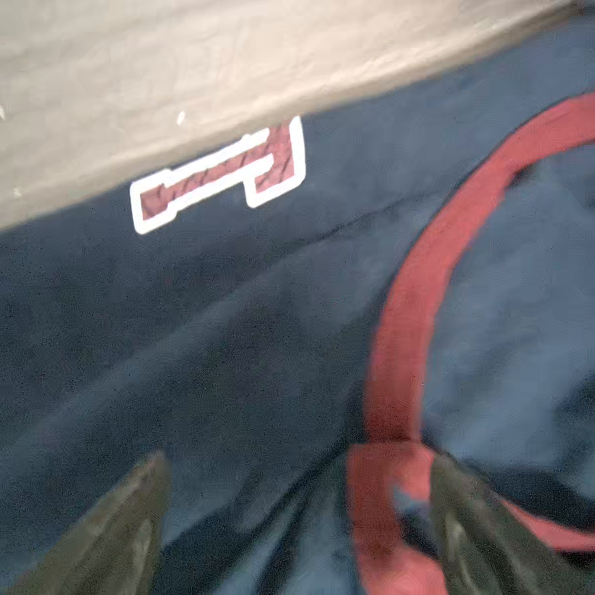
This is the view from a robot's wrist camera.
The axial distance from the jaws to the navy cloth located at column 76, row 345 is 3cm.
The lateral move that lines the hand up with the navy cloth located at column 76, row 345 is 7cm left.
